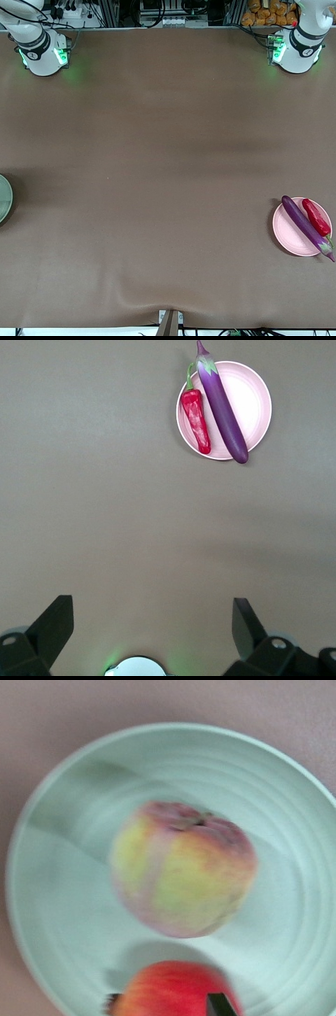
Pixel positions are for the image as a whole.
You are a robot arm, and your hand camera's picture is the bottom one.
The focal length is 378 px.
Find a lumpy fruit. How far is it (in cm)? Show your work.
Position in the image: (181, 868)
Edge pixels: (116, 837), (242, 901)
Size in pixels = sqrt((242 - 116)^2 + (901 - 837)^2) = 141 px
Actual size: about 7.1 cm
Depth = focal length * actual size / size in pixels = 378 * 7.1 / 141 = 19.0 cm
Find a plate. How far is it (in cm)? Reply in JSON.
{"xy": [59, 901], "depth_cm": 27.5}
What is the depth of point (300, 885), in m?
0.225
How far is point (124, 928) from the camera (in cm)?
26.7
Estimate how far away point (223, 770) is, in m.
0.219
